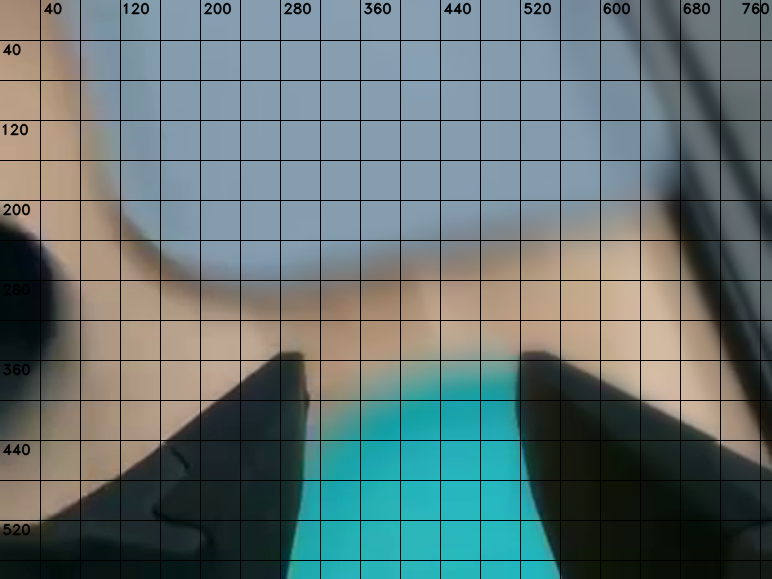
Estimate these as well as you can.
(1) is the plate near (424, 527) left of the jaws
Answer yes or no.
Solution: No.
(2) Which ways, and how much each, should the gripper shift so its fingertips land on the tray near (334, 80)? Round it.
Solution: Left by 0 inches, up by 1 inch and forward by 13 inches.
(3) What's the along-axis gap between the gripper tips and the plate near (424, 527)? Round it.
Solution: Around 7 inches.
